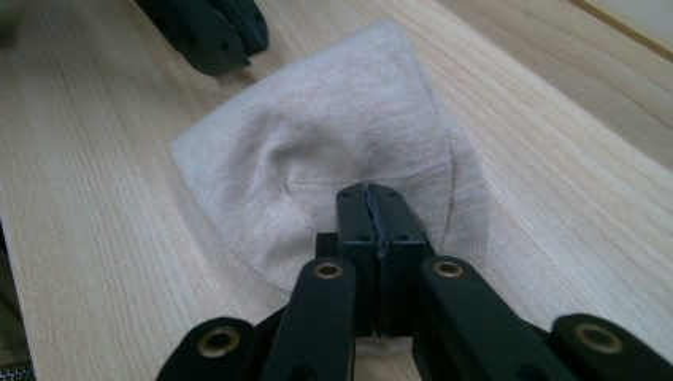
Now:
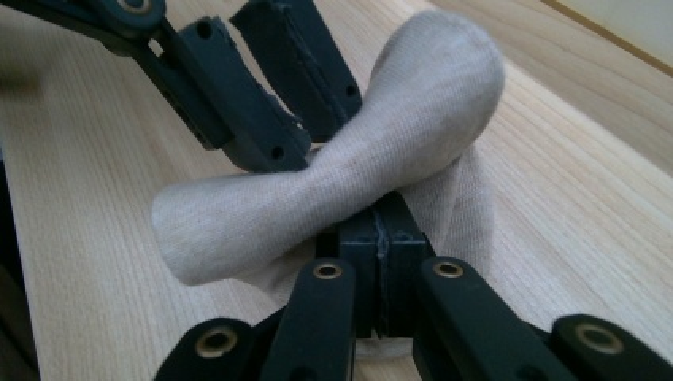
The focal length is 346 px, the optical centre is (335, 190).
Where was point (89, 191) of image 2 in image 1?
[66, 171]
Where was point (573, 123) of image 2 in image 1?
[532, 87]
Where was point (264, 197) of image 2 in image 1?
moved
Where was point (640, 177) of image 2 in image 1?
[593, 138]
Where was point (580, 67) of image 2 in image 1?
[542, 31]
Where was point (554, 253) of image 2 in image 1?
[505, 213]
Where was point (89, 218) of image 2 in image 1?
[67, 197]
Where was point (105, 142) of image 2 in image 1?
[80, 124]
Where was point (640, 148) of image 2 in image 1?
[595, 110]
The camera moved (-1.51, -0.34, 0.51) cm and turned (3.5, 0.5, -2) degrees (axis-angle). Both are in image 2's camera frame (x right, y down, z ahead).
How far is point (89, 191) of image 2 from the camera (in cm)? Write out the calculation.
Match in image 1: (66, 171)
Lens distortion: small
Without the rotation = (66, 171) rotated by (-3.5, -0.5, 2) degrees = (62, 183)
Parallax in x = 62 - 89 = -27 px
Pixels from centre = 62 - 335 = -273 px
Depth = (focal length × move right - pixels from centre × move ahead) / parallax = (346 × (-1.51) - (-273) × 0.51) / (-27) = (-522.46 - (-139.23)) / (-27) = -383.23 / (-27) = 14.2 cm
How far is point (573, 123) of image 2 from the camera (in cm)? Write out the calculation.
Match in image 1: (532, 87)
Lens distortion: small
Without the rotation = (532, 87) rotated by (-3.5, -0.5, 2) degrees = (528, 117)
Parallax in x = 528 - 573 = -45 px
Pixels from centre = 528 - 335 = 193 px
Depth = (focal length × move right - pixels from centre × move ahead) / parallax = (346 × (-1.51) - 193 × 0.51) / (-45) = (-522.46 - 98.43) / (-45) = -620.89 / (-45) = 13.8 cm
